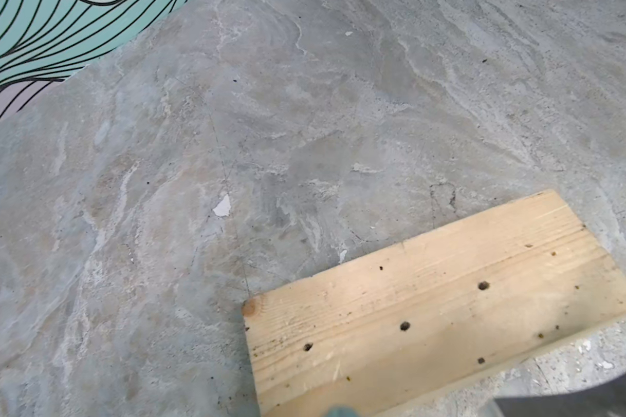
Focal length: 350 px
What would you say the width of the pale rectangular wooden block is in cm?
7.8 centimetres
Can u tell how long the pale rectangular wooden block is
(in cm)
20.2 centimetres
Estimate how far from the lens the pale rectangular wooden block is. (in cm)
18.9 centimetres
